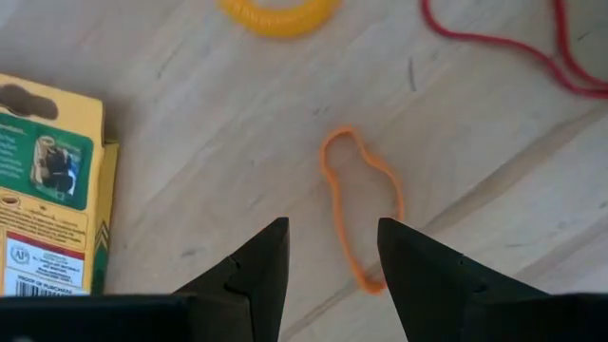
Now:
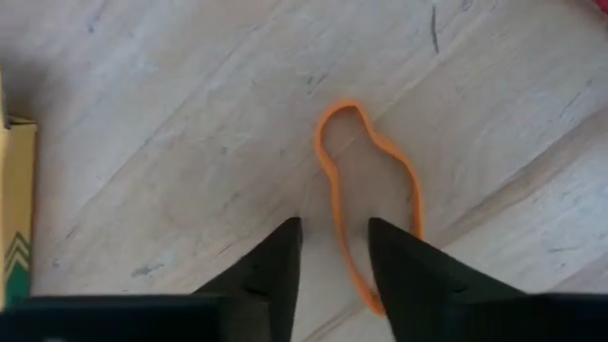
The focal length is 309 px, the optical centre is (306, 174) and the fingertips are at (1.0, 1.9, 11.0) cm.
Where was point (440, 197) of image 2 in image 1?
[418, 202]
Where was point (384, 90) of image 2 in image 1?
[373, 119]
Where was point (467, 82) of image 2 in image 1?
[438, 112]
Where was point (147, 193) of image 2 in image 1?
[194, 193]
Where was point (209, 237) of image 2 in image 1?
[239, 229]
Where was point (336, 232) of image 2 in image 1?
[336, 228]
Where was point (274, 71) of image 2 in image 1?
[290, 105]
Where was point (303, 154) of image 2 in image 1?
[312, 167]
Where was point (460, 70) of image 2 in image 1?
[432, 104]
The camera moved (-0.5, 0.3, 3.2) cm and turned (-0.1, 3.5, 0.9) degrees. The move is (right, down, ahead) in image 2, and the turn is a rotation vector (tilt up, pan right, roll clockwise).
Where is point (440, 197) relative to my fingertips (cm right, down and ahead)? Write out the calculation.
Same point in image 1: (418, 202)
Lens distortion: small
With the camera's turn undone = (418, 202) rotated by (0.1, -3.5, -0.9) degrees = (397, 199)
Shift in x = 397 − 440 = -43 px
Pixels from centre = 397 − 306 = 91 px
Depth = (focal length × move right − pixels from centre × move ahead) / shift = (309 × (-0.5) − 91 × 3.2) / (-43) = (-154.5 − 291.2) / (-43) = -445.7 / (-43) = 10.4 cm
Right of the camera = (x − centre x) × depth / focal length = (440 − 306) × 10.4 / 309 = 4.5 cm
Down from the camera = (y − centre y) × depth / focal length = (197 − 174) × 10.4 / 309 = 0.8 cm
From the fingertips = (right, down, depth) − fingertips = (4.5, 0.8, 10.4) − (1.0, 1.9, 11.0) = (3.5, -1.1, -0.6) cm
Between the fingers? maybe
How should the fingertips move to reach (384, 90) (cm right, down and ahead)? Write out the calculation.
Same point in image 1: (373, 119)
Lens distortion: small
With the camera's turn undone = (373, 119) rotated by (0.1, -3.5, -0.9) degrees = (353, 118)
Shift in x = 353 − 384 = -31 px
Pixels from centre = 353 − 306 = 47 px
Depth = (focal length × move right − pixels from centre × move ahead) / shift = (309 × (-0.5) − 47 × 3.2) / (-31) = (-154.5 − 150.4) / (-31) = -304.9 / (-31) = 9.8 cm
Right of the camera = (x − centre x) × depth / focal length = (384 − 306) × 9.8 / 309 = 2.5 cm
Down from the camera = (y − centre y) × depth / focal length = (90 − 174) × 9.8 / 309 = -2.7 cm
From the fingertips = (right, down, depth) − fingertips = (2.5, -2.7, 9.8) − (1.0, 1.9, 11.0) = (1.5, -4.6, -1.2) cm
Between the fingers? no
